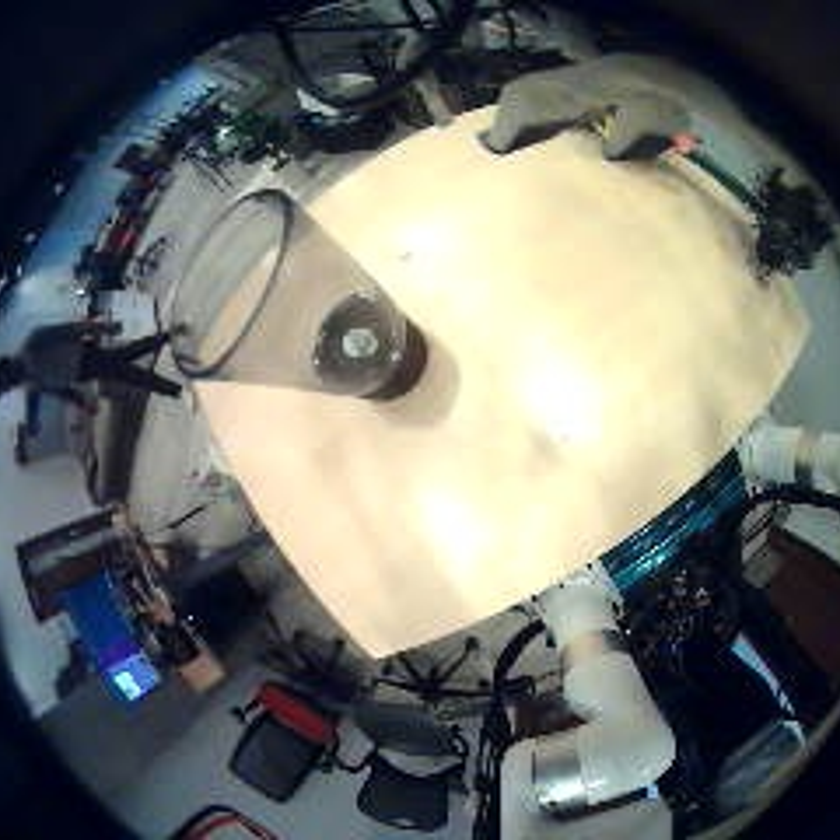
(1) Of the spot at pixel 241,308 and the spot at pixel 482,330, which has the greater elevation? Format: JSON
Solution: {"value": "spot at pixel 241,308"}
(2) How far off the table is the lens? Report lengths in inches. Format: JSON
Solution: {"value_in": 13.2}
